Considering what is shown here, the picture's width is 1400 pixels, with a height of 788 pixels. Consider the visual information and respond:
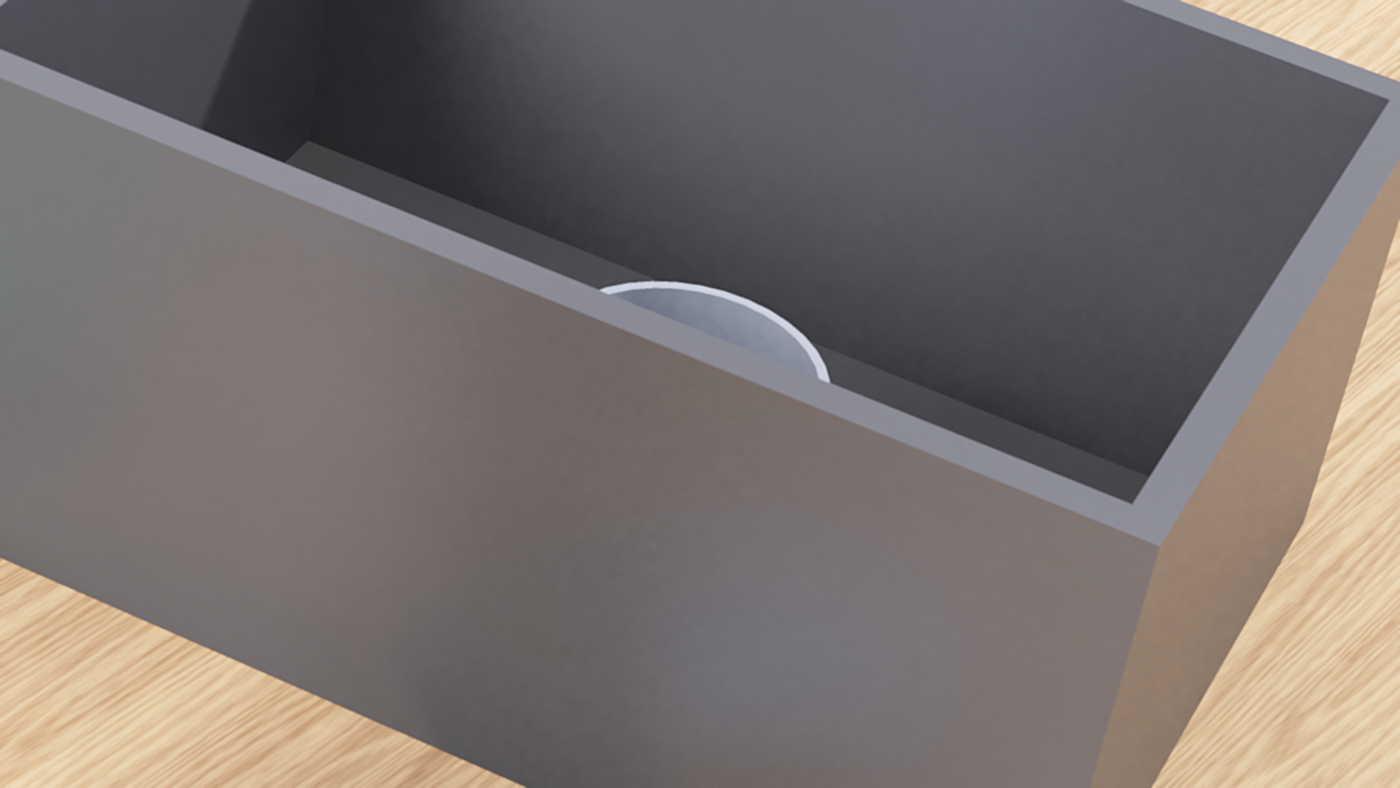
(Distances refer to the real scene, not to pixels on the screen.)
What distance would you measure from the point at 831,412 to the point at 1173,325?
0.272 meters

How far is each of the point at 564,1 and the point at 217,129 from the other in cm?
12.2

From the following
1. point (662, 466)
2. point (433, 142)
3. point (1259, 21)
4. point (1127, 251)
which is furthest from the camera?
point (1259, 21)

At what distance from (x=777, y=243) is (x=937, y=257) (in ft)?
0.189

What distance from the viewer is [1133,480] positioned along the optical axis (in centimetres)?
138.4

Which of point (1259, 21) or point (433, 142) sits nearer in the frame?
point (433, 142)

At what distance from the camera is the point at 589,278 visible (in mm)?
1426

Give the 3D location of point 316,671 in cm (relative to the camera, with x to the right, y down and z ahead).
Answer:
(-11.3, 8.2, 123.8)

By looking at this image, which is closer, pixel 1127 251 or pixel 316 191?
pixel 316 191

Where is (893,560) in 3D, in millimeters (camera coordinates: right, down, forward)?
(52, 45, 1125)

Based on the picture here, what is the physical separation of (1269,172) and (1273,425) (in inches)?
4.92

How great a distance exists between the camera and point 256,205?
1155 mm

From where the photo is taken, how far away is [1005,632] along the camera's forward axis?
3.679 ft

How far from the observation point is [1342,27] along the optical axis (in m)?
1.642

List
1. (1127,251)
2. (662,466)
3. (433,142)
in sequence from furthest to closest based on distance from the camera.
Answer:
1. (433,142)
2. (1127,251)
3. (662,466)

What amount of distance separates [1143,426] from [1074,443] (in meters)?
0.027

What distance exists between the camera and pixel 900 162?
4.476 ft

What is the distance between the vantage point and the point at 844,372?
140.6cm

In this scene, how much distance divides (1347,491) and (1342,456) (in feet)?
0.062

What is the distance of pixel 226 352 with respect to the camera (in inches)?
46.75

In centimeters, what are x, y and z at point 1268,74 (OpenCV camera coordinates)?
(17.4, -9.8, 129.0)

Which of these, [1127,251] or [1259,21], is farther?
[1259,21]

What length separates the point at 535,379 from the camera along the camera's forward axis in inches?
45.07
